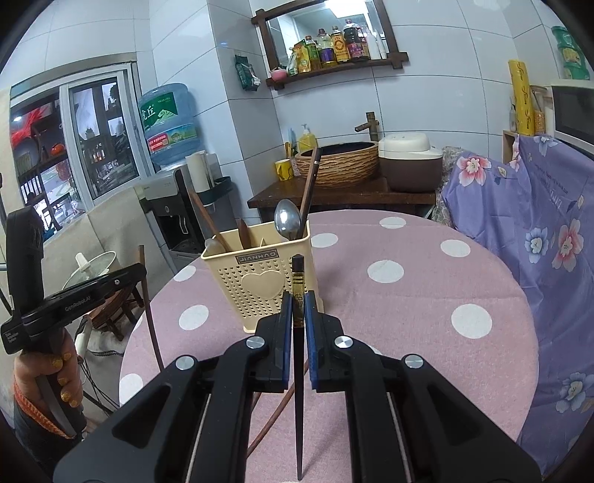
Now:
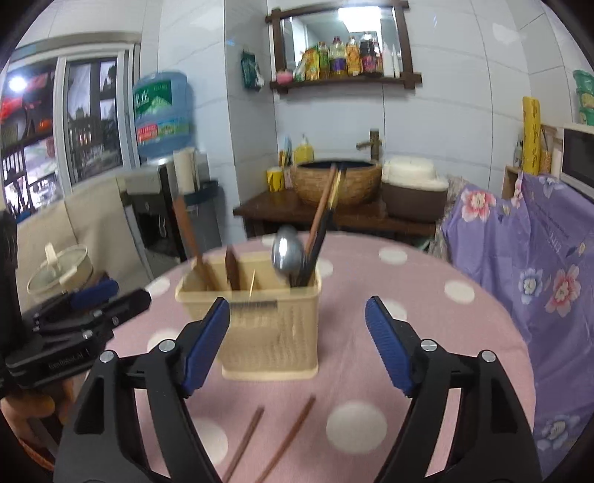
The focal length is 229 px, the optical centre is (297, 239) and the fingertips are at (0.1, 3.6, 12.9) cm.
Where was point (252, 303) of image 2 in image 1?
[258, 252]
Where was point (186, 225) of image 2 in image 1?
[204, 216]
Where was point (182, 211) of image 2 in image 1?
[200, 206]
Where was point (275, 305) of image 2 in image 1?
[276, 252]
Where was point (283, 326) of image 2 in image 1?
[284, 269]
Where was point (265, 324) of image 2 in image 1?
[270, 269]
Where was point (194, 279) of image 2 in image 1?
[215, 244]
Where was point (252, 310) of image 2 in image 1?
[259, 259]
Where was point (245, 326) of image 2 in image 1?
[255, 274]
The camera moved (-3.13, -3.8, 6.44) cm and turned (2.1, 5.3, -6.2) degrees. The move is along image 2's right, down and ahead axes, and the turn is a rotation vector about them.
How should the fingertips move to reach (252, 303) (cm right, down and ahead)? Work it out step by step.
In image 1: (258, 252)
Lens distortion: small
Without the rotation = (258, 252) rotated by (-2.1, -5.3, 6.2) degrees = (234, 255)
Shift in y = 255 - 303 = -48 px
Pixels from centre = 255 - 239 = 16 px
Depth = (focal length * move down - pixels from centre * move ahead) / shift = (229 * (-3.8) - 16 * 6.44) / (-48) = (-870.2 - 103.04) / (-48) = -973.24 / (-48) = 20.3 cm
Right of the camera ≈ -4.2 cm
Down from the camera ≈ 5.9 cm
From the fingertips = (right, down, depth) - fingertips = (-4.2, 5.9, 20.3) - (0.1, 3.6, 12.9) = (-4.3, 2.3, 7.4) cm
Is that point where the fingertips would close? no
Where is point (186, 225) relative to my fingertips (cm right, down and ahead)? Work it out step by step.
In image 1: (204, 216)
Lens distortion: too large to triangulate
Depth by eye ≈ 22.8 cm
Right of the camera ≈ -12.1 cm
Down from the camera ≈ -1.5 cm
From the fingertips = (right, down, depth) - fingertips = (-12.1, -1.5, 22.8) - (0.1, 3.6, 12.9) = (-12.2, -5.1, 9.9) cm
Is that point where the fingertips would close? no
